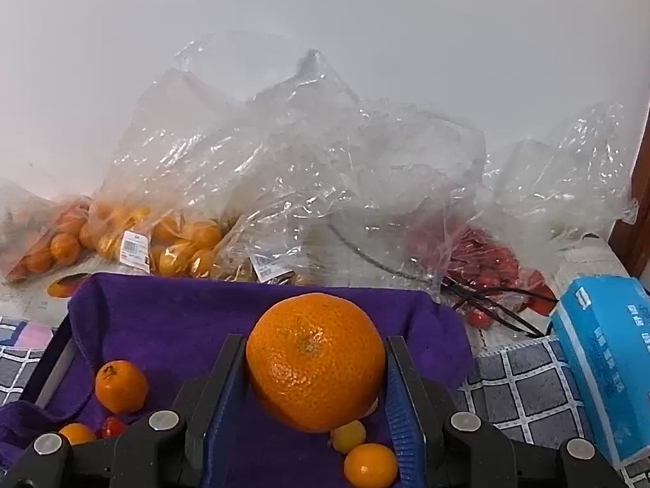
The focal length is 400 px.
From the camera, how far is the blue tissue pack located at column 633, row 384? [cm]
Its depth is about 19.8 centimetres.
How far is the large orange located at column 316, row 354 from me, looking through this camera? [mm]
About 99 millimetres from the camera.
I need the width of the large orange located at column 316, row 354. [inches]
Looks like 1.5 inches.
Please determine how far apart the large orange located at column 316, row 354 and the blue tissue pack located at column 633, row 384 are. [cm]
Straight line: 25.4 centimetres.
